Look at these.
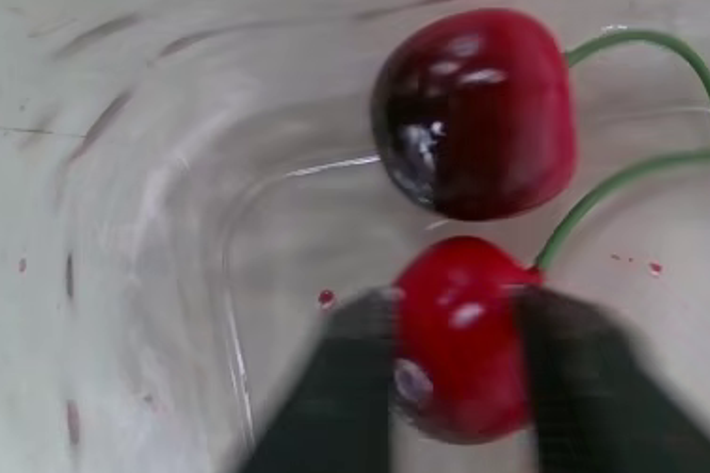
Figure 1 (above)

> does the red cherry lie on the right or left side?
right
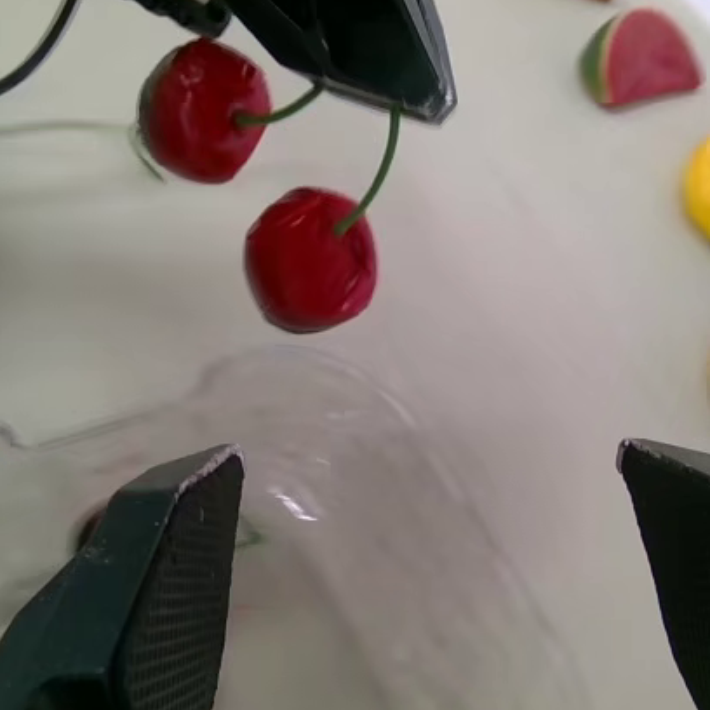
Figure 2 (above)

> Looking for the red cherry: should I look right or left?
left
